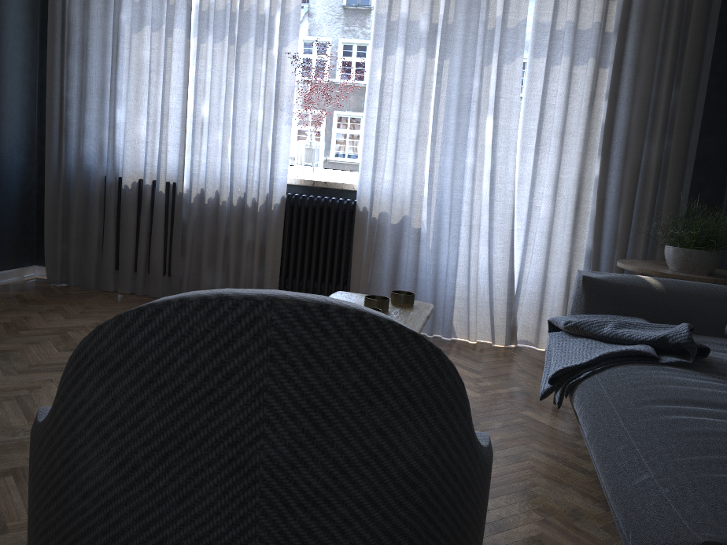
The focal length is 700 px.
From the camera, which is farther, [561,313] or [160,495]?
[561,313]

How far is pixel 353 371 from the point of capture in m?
0.66

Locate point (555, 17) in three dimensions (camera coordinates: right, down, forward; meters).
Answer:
(1.03, -1.37, 3.76)

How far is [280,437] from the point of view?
26.4 inches

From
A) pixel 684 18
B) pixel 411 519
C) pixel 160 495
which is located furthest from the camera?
pixel 684 18

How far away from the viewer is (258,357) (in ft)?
2.08

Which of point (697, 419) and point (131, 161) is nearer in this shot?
point (697, 419)

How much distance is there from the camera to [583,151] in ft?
12.7

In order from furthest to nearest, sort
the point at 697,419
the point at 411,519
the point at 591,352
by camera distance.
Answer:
1. the point at 591,352
2. the point at 697,419
3. the point at 411,519

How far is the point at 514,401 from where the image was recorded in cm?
302

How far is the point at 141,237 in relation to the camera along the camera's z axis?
4397mm

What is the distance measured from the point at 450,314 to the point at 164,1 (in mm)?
2552

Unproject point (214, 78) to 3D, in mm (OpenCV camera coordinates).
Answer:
(-888, -1157, 4146)

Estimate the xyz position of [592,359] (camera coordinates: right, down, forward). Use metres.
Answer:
(0.73, 0.28, 2.23)

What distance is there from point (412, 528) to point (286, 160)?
3.59 m

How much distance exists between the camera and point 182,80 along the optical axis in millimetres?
4244

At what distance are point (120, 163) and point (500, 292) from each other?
8.16 feet

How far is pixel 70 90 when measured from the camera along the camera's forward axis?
14.4ft

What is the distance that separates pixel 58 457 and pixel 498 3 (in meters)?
3.68

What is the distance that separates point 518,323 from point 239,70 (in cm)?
220

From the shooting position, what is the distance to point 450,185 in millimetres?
4008

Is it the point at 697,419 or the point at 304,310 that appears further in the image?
the point at 697,419

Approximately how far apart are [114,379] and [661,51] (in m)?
3.78
